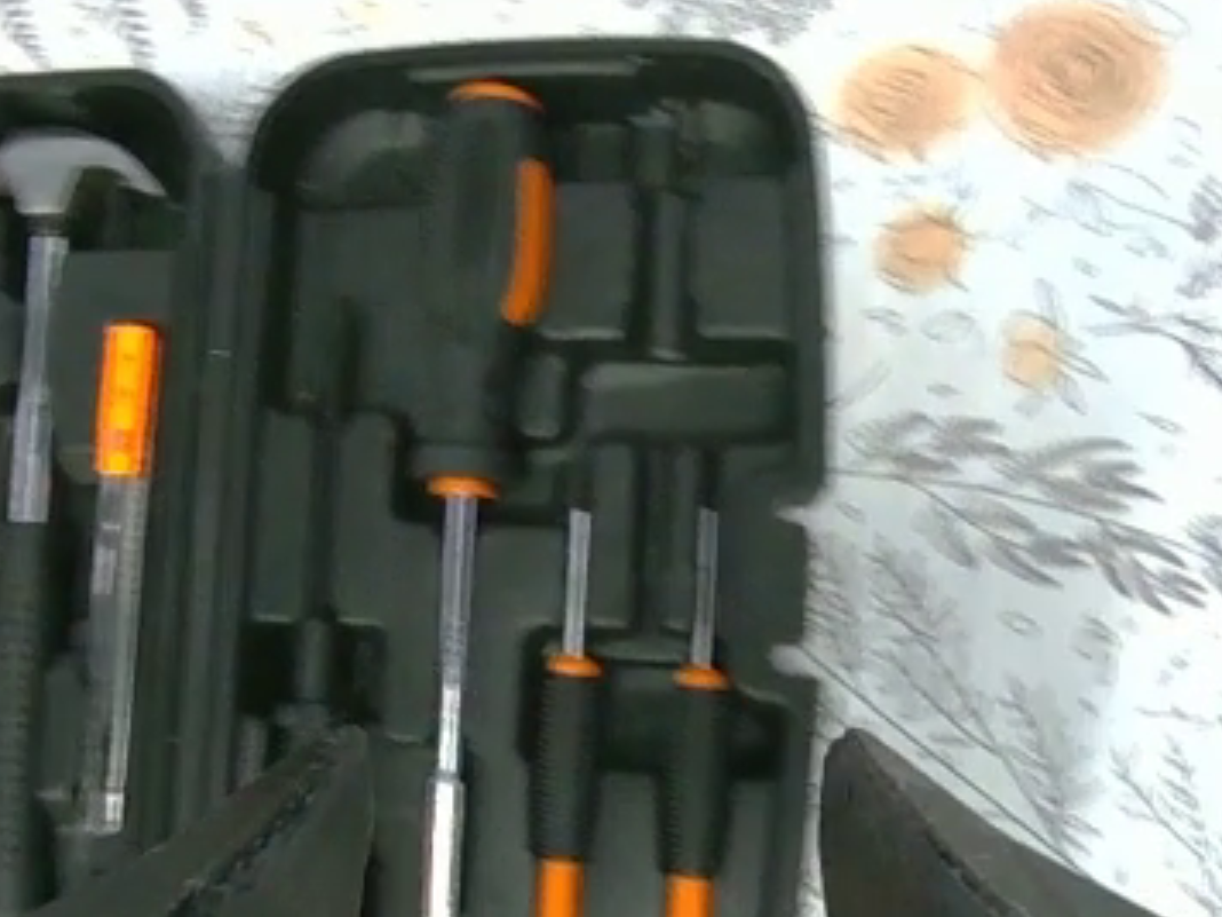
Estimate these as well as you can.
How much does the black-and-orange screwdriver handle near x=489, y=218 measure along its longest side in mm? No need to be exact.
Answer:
97 mm
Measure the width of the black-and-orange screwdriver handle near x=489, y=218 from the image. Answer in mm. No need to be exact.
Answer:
29 mm
